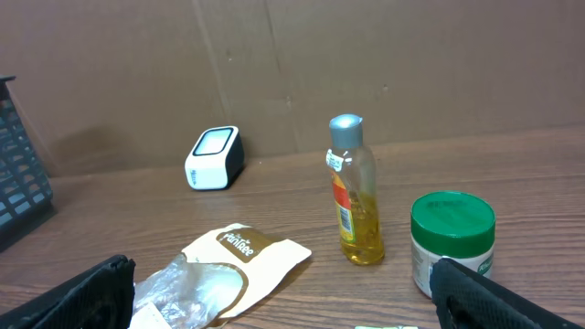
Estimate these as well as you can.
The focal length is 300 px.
Prompt: Using pixel coordinates with the origin at the top-left corner, does the bottle located at (350,156) have a smaller x value than the green cap located at (452,215)?
Response: Yes

Prompt: Pushing the green cap located at (452,215) leftward: does that bring it nearer the image centre?
Response: Yes

Prompt: Sorting the bottle located at (350,156) and the green cap located at (452,215) by pixel row counted from the top, largest first, which ends up first in the list: the bottle located at (350,156) or the green cap located at (452,215)?
Response: The green cap

Prompt: Which side of the photo, top or bottom, should a crop start from so that the bottle located at (350,156) disappears before the green cap located at (452,215)?
Response: Top

